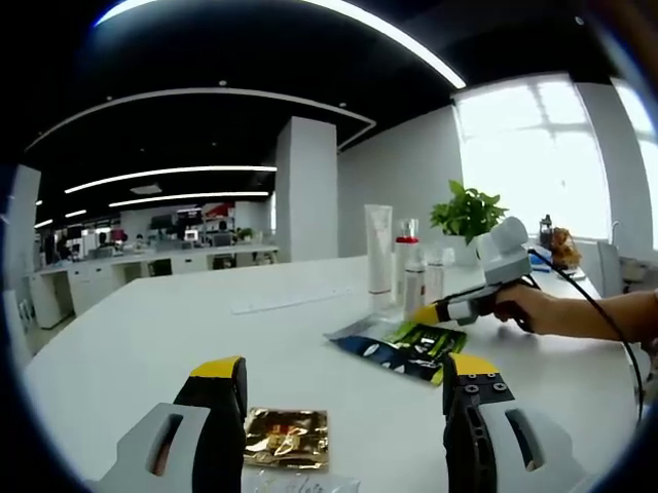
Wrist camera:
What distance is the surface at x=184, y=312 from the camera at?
13.2 in

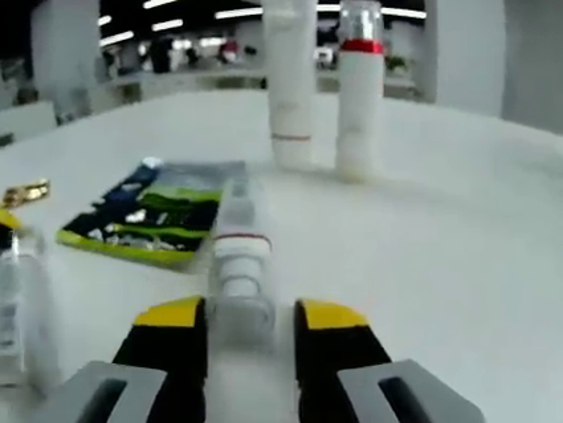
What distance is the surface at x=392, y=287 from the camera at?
6.3 in

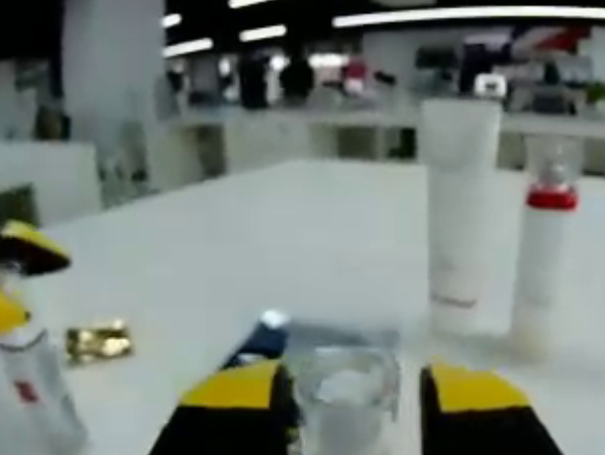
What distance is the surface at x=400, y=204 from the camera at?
30.8 in

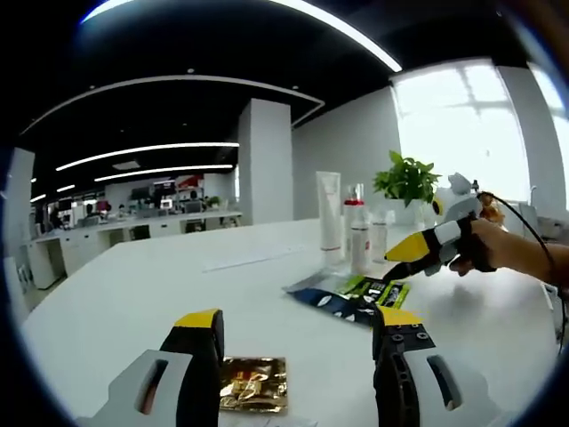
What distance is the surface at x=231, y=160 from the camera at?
177.8 in

